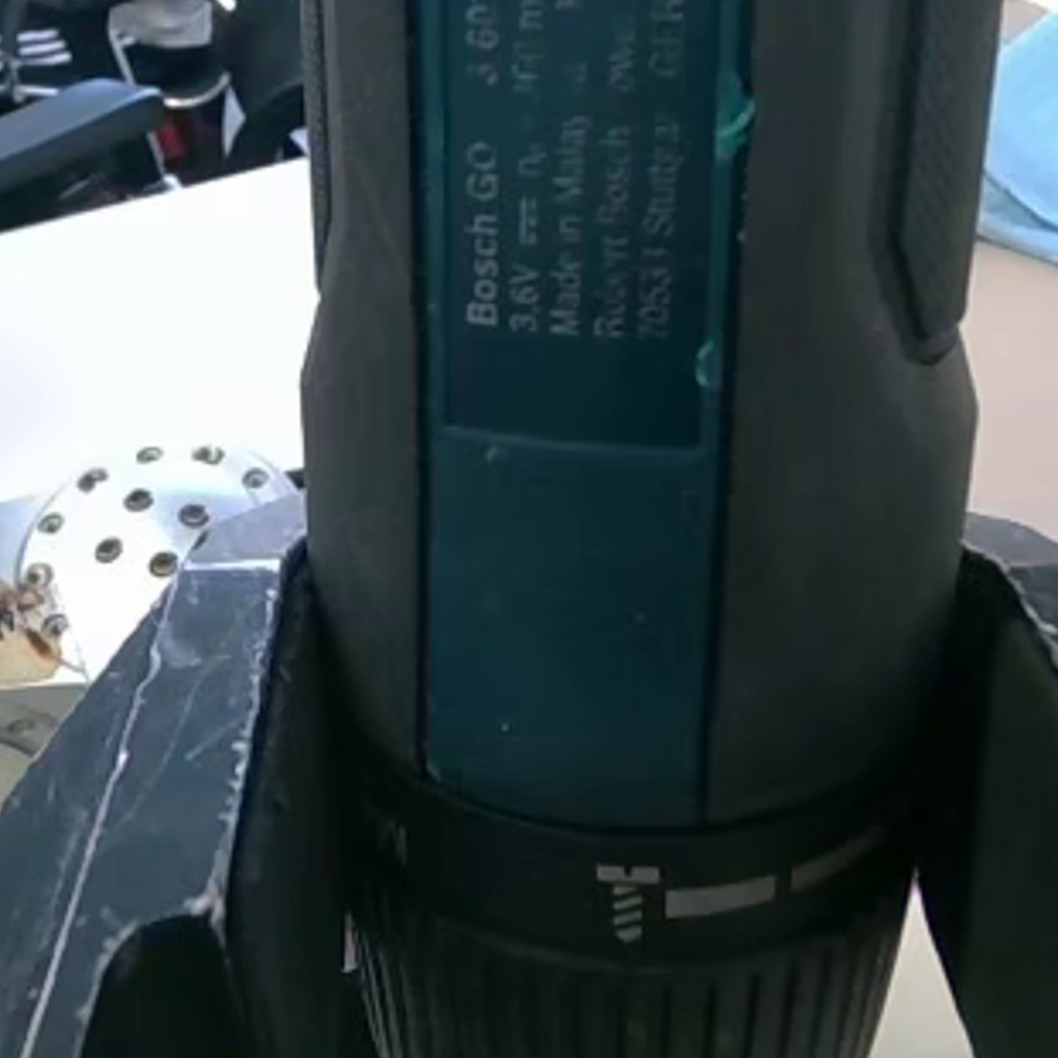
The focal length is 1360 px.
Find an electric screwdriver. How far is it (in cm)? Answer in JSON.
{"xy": [650, 8], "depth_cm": 5.7}
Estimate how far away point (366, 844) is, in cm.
7.9
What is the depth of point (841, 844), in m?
0.073
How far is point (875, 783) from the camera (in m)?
0.073
